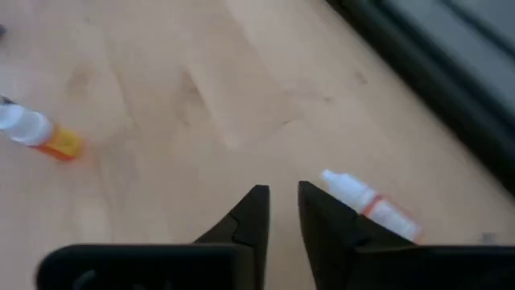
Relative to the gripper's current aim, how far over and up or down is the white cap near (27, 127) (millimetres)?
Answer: 126 mm to the left, 19 mm up
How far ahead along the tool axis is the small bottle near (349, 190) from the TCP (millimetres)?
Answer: 19 mm
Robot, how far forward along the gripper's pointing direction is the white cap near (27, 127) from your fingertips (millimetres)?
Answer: 28 mm
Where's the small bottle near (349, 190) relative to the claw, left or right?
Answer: Right
